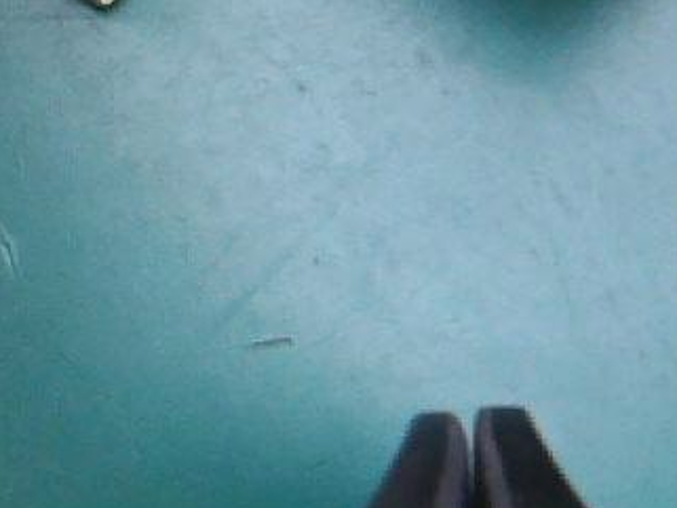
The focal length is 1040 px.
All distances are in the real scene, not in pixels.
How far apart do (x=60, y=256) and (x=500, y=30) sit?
0.10 metres

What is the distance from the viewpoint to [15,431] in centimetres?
19.6

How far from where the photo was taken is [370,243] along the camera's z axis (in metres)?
0.20

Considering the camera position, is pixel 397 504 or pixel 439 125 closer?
pixel 397 504

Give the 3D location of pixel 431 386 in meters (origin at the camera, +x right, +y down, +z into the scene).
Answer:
(0.018, 0.025, 0.199)

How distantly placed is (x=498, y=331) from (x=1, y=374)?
0.09 m

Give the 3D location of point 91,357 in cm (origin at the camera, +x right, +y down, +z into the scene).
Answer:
(-4.4, 1.9, 19.8)

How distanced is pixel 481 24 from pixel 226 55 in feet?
0.17

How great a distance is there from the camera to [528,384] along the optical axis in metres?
0.20

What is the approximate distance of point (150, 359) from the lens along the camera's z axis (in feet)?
0.65

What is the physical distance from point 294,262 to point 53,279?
1.71 inches

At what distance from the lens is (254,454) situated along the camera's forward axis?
0.20m

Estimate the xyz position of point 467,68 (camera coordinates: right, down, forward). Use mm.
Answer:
(26, -38, 209)

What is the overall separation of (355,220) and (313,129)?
0.78 inches

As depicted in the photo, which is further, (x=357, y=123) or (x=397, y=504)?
(x=357, y=123)

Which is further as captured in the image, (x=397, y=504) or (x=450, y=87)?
(x=450, y=87)

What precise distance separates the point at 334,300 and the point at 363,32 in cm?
5.5

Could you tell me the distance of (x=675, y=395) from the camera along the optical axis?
7.87 inches

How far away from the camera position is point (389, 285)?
0.20 metres

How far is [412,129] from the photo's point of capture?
20.7cm

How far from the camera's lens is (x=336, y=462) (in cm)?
19.6
